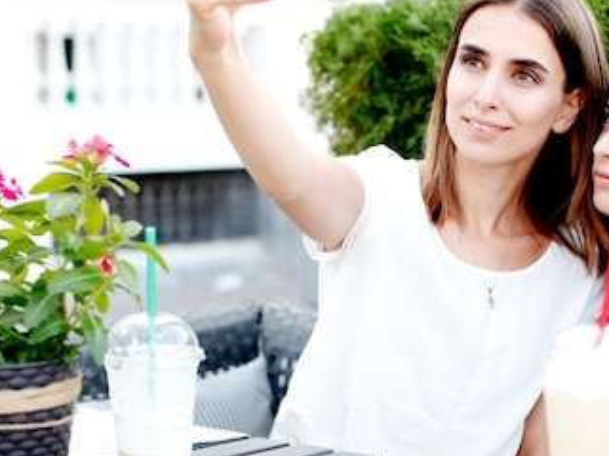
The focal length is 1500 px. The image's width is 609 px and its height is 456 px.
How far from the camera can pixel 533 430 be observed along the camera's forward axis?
2.38 metres

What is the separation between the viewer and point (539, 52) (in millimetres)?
2401

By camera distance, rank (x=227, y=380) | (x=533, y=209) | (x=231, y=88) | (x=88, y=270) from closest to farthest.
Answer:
1. (x=88, y=270)
2. (x=231, y=88)
3. (x=533, y=209)
4. (x=227, y=380)

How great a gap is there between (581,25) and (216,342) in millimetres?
1223

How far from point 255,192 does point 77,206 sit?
395 inches

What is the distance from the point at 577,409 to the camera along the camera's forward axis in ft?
4.92

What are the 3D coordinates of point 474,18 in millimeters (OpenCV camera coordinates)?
(279, -345, 2464)

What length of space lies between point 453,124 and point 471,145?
0.05 m

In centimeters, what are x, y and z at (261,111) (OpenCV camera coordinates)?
(-6, -17, 215)

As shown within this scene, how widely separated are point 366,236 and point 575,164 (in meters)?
0.38

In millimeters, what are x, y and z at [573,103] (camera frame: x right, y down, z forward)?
(444, -206, 2465)

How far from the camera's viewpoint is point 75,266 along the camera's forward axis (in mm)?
1659

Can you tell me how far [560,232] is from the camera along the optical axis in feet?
8.14

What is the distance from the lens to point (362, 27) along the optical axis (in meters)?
4.43

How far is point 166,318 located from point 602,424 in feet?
1.98

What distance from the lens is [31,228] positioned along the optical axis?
1.72 metres

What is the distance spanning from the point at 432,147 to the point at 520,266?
0.27m

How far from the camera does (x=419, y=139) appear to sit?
4.24 m

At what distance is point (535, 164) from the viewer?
2.55 metres

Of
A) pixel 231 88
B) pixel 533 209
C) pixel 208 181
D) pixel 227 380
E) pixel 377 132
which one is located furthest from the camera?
pixel 208 181

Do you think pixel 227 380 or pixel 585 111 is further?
pixel 227 380

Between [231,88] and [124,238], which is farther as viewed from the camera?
[231,88]

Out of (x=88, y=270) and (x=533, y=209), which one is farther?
(x=533, y=209)
